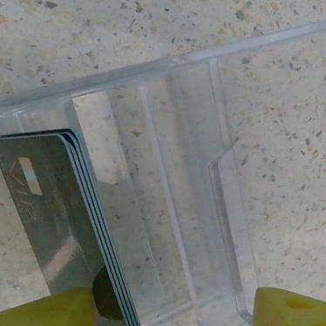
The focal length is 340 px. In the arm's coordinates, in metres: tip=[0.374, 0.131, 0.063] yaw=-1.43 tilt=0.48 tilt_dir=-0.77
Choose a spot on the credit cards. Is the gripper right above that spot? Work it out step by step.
Credit cards: at (53, 201)
Where the gripper would land: (125, 243)
Error right in the picture: about -0.028 m
Error up in the picture: about 0.029 m
Picture right, in the arm's axes = (cos(yaw), sin(yaw)) = (cos(-1.43), sin(-1.43)) = (0.140, -0.990)
Picture up, in the arm's axes = (-sin(yaw), cos(yaw)) = (0.990, 0.140)
Move = error right * picture right + error up * picture up = -0.028 * (0.140, -0.990) + 0.029 * (0.990, 0.140) = (0.025, 0.032) m
Target = tip + move = (0.374, 0.131) + (0.025, 0.032) = (0.399, 0.163) m
Length of the move = sqrt(0.025^2 + 0.032^2) = 0.041 m
Lined up (within 0.02 m)? 0.041 >= 0.02, so no
